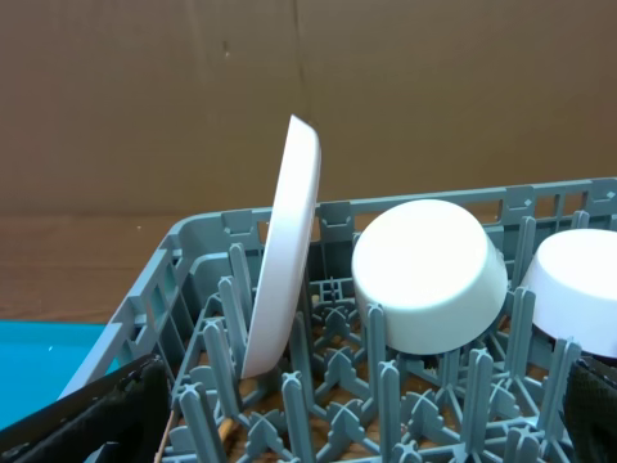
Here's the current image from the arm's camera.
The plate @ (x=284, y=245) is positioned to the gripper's left.
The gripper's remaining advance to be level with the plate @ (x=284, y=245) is 11.8 centimeters.
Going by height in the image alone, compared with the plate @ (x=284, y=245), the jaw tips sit lower.
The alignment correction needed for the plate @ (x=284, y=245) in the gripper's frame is 4.2 centimeters to the left and 2.4 centimeters down.
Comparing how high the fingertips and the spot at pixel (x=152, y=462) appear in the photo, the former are higher.
